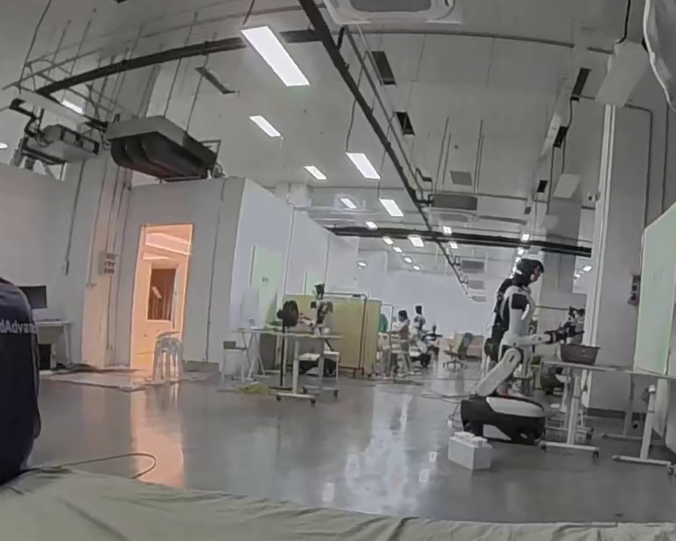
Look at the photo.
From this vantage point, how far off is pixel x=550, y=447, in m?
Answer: 3.431 meters
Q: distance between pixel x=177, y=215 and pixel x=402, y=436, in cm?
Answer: 533.9 centimeters
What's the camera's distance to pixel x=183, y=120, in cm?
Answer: 740.3 centimeters
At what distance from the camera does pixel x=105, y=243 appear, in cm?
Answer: 751.2 centimeters
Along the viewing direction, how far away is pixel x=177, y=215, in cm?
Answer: 769.7 centimeters
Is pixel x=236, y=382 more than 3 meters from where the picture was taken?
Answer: yes
